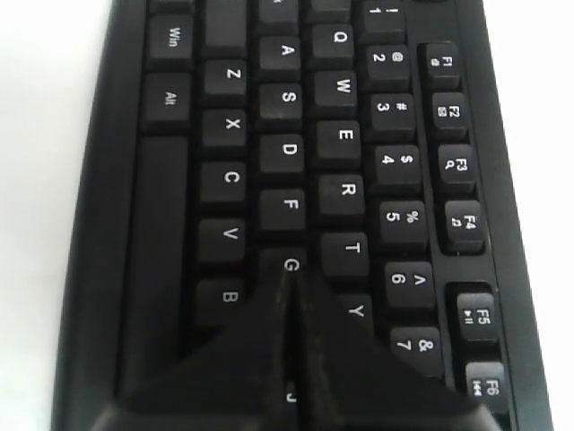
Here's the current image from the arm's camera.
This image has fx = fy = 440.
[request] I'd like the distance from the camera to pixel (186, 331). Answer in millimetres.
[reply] 131
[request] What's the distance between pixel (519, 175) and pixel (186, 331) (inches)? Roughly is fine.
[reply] 5
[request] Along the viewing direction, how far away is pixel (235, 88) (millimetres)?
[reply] 151
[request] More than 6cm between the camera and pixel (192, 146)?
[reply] yes
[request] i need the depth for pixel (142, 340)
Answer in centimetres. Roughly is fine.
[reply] 13
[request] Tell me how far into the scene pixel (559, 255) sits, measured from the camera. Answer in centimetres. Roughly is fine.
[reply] 16
